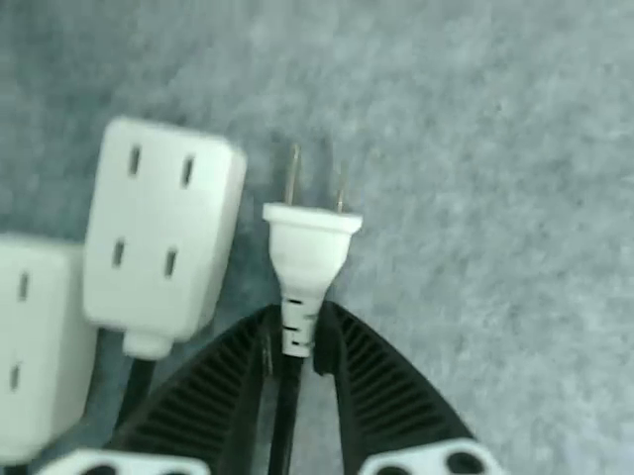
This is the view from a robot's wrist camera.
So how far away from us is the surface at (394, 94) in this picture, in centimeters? 13.3 centimeters
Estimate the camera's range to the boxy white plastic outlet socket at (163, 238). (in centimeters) 11.6 centimeters
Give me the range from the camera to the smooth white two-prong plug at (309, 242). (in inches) 4.4 inches
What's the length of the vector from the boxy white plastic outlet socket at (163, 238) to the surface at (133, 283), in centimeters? 1.4 centimeters
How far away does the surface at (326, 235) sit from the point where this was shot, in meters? 0.112 meters
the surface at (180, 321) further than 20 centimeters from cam No
